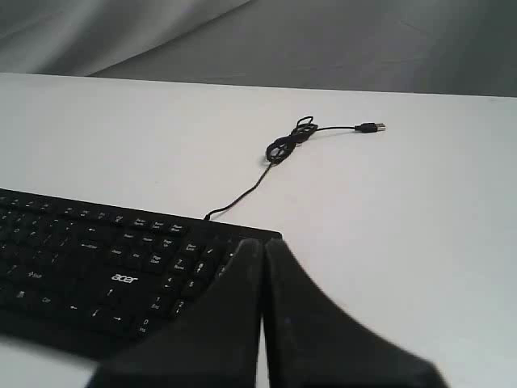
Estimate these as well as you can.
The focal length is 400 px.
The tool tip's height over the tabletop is 0.171 m.
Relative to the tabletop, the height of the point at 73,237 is 0.022 m.
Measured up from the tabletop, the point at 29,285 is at 0.020 m.
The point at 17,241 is 0.021 m above the tabletop.
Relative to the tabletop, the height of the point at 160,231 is 0.022 m.
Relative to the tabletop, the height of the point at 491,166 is 0.000 m.
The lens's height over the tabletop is 0.269 m.
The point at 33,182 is 0.000 m above the tabletop.
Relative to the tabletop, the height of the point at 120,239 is 0.022 m.
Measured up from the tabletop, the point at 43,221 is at 0.022 m.
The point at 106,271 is 0.020 m above the tabletop.
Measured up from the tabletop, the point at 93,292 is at 0.019 m.
